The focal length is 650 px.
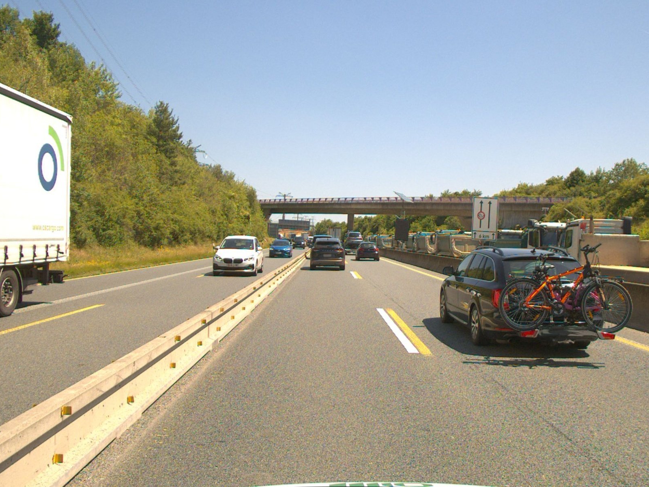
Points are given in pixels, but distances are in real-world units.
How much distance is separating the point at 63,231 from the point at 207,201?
62.4 m

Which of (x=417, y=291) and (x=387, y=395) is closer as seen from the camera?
(x=387, y=395)

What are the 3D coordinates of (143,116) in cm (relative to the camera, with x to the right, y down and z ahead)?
(-1773, -1187, 6468)

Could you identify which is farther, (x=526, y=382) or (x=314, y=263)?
(x=314, y=263)

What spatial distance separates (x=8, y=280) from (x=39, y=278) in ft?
4.08

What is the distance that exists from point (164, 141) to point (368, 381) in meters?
64.8

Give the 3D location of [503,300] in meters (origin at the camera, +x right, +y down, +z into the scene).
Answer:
(2.41, 0.72, 8.73)

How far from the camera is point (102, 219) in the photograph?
3747 centimetres

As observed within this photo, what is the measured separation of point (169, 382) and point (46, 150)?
9.03m

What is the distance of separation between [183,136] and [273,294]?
173 feet

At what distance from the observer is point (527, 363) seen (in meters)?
8.29

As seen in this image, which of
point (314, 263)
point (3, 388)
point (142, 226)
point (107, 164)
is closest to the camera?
point (3, 388)

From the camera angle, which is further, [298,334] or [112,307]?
[112,307]

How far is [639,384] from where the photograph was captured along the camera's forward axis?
715cm

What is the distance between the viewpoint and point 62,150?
47.6 feet

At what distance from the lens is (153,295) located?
17.3m

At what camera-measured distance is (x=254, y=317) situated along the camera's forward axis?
12799 mm

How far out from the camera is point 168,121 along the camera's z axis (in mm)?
66000

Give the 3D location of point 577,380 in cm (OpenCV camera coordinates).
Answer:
(285, 147, 731)

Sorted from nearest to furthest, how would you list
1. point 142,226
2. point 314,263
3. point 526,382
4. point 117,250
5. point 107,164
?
point 526,382 < point 314,263 < point 117,250 < point 142,226 < point 107,164

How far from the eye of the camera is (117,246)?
39319mm

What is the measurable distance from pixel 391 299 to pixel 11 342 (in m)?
10.0

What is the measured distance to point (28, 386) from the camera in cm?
684
